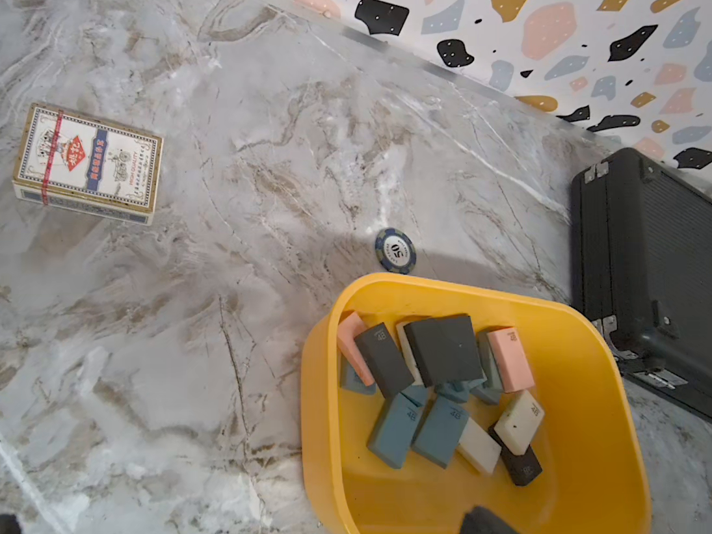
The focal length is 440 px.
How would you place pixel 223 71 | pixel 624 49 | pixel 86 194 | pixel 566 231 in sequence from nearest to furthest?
pixel 86 194 → pixel 223 71 → pixel 566 231 → pixel 624 49

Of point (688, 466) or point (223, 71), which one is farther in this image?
point (688, 466)

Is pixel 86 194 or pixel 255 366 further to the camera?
pixel 255 366

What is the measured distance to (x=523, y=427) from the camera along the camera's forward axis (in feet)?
1.225

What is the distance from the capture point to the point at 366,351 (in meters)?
0.313

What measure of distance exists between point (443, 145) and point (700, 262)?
25.8cm

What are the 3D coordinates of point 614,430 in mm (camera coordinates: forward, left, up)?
(372, -178, -112)

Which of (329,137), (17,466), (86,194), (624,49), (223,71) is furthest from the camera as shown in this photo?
(624,49)

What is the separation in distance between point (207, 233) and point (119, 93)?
4.88 inches

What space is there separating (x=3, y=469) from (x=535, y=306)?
363mm

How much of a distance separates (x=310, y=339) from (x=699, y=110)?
608 mm

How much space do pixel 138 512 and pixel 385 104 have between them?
395mm

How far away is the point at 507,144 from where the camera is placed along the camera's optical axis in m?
0.539

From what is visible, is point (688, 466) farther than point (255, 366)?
Yes

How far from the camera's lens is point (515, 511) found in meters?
0.367

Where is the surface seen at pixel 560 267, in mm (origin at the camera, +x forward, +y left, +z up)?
(511, -195, -2)

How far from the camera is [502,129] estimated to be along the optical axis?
54.6cm

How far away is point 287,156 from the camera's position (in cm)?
37.2

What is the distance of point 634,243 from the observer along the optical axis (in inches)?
18.76

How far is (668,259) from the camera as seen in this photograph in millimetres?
485

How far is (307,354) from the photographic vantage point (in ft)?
0.962

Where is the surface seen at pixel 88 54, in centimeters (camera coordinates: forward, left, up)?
(30.2, 20.4, 15.4)

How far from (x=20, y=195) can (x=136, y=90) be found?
4.81 inches
